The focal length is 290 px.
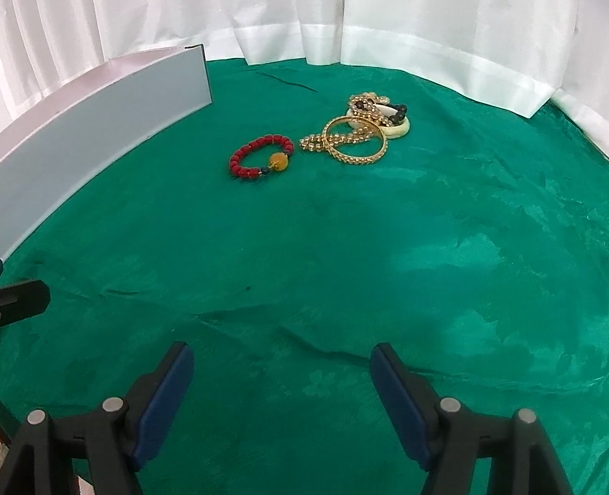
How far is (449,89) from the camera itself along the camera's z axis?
44.3cm

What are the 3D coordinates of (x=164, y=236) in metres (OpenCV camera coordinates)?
(-0.109, -0.010, 0.209)

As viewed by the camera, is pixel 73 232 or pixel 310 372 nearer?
pixel 310 372

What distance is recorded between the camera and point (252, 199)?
23.4 cm

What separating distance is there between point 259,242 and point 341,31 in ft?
1.650

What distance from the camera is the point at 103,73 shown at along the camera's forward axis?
0.418 meters

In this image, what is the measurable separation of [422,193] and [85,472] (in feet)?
1.057

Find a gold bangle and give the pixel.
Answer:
(355, 141)

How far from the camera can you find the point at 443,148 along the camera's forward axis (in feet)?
0.951

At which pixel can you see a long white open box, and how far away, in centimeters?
(63, 147), 22.6 centimeters

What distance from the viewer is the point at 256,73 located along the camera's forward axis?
1.555 ft

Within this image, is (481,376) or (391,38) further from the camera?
(391,38)

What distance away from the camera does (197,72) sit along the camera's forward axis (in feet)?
1.103

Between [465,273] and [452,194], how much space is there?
90mm

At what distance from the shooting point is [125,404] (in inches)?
2.45

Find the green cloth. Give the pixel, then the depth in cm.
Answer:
[427, 270], 18.4 cm

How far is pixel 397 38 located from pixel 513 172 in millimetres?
374

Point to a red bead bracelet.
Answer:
[262,158]

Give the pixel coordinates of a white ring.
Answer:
[396,129]

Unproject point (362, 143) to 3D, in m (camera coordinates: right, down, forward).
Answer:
(0.063, -0.111, 0.293)

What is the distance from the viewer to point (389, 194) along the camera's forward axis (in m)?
0.236

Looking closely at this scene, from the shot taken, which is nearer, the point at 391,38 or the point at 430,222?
the point at 430,222
